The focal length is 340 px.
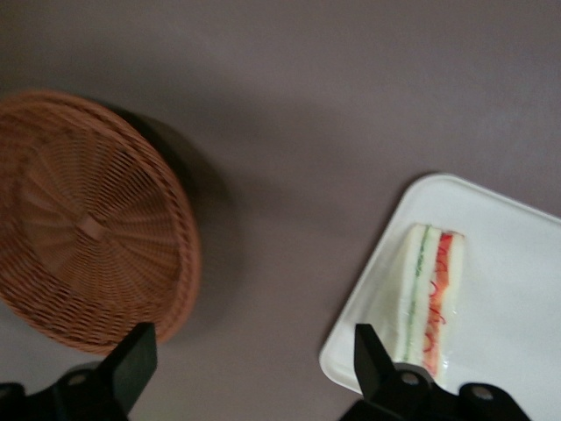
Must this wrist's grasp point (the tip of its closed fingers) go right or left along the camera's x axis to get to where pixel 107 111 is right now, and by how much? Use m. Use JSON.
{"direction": "left", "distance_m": 0.143}

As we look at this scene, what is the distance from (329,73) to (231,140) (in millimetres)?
113

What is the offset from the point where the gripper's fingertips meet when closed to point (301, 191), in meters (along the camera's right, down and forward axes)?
(0.031, -0.076, 0.181)

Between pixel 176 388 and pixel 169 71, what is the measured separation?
406 mm

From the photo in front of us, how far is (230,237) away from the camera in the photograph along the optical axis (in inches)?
14.81

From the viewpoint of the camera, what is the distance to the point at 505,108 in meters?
0.29

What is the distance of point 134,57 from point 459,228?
359mm

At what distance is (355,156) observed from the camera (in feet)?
1.06

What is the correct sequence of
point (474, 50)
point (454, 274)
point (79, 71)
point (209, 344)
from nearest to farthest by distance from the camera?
point (474, 50) → point (454, 274) → point (79, 71) → point (209, 344)

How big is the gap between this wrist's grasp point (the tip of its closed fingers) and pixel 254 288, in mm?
231

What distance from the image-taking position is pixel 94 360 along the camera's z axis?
486mm

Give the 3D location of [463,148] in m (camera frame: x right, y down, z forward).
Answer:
(0.161, -0.059, 0.302)

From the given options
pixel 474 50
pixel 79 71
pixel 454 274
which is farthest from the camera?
pixel 79 71

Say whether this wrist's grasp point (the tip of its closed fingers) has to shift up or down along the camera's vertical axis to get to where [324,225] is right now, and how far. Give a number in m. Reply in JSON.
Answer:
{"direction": "up", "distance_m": 0.041}

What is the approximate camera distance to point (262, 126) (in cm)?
33.2

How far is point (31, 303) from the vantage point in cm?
41.3

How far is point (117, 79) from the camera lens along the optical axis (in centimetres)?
34.7

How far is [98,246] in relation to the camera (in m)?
0.40

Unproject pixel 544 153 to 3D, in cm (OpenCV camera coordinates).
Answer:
(22.5, -5.3, 29.1)

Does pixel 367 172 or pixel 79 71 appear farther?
pixel 79 71

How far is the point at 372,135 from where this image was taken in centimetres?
31.4

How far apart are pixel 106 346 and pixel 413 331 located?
0.35 meters

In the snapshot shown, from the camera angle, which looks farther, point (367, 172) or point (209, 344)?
point (209, 344)

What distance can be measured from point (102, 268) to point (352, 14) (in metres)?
0.39

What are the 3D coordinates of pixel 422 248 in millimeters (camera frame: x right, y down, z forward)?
(135, 33, 329)

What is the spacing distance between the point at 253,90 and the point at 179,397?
418mm

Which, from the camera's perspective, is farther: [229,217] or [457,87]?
[229,217]
